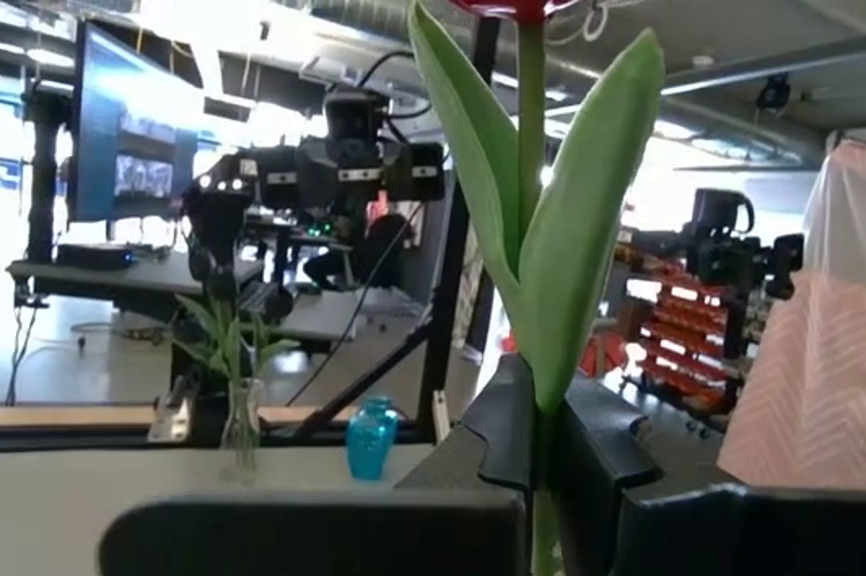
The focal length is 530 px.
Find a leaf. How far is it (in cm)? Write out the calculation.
Location: (572, 233)
Edge pixels: (539, 204), (617, 228)
Apparent span = √((617 - 539)² + (228 - 204)²) = 82 px
Actual span ≈ 1.3 cm
Depth = focal length × actual span / apparent span = 530 × 1.3 / 82 = 8.4 cm
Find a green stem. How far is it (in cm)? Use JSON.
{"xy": [533, 31], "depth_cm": 9.7}
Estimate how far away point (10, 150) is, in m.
4.542
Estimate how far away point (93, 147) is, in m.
1.159
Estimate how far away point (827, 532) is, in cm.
3.4
